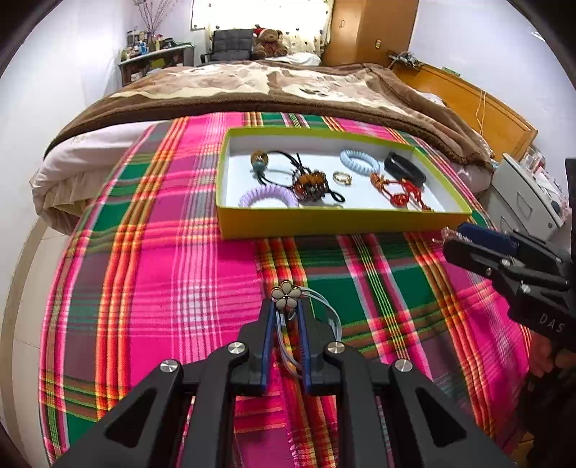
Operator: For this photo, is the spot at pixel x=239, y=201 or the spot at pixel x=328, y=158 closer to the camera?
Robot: spot at pixel x=239, y=201
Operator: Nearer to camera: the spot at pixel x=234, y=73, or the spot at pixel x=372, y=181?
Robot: spot at pixel x=372, y=181
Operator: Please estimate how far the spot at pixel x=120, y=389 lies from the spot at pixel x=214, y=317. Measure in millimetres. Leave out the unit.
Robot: 86
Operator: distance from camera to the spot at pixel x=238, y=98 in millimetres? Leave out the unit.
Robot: 428
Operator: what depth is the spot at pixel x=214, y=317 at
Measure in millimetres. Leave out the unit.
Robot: 131
